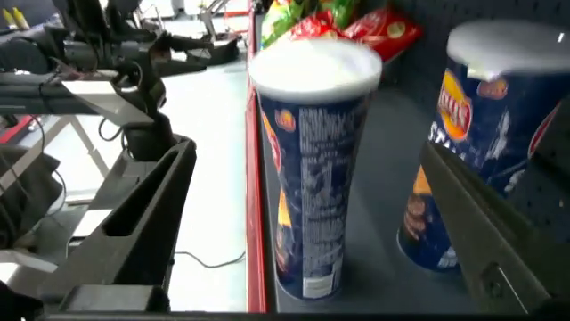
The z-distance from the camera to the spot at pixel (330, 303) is 26.4 centimeters.
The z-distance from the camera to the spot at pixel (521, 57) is 16.2 centimeters.
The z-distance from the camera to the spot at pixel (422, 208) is 25.4 centimeters.
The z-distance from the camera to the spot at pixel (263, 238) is 36.0 centimeters.
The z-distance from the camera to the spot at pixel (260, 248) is 34.0 centimeters.
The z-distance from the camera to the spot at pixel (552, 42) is 16.9 centimeters.
